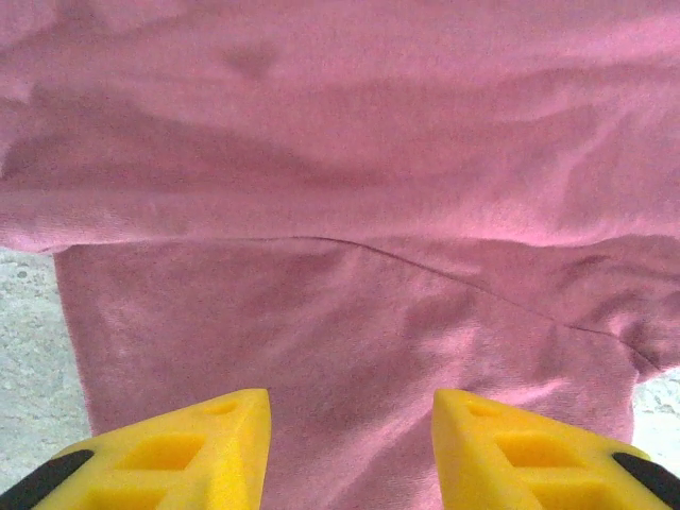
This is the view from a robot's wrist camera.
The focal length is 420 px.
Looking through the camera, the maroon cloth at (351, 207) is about 127 millimeters away.
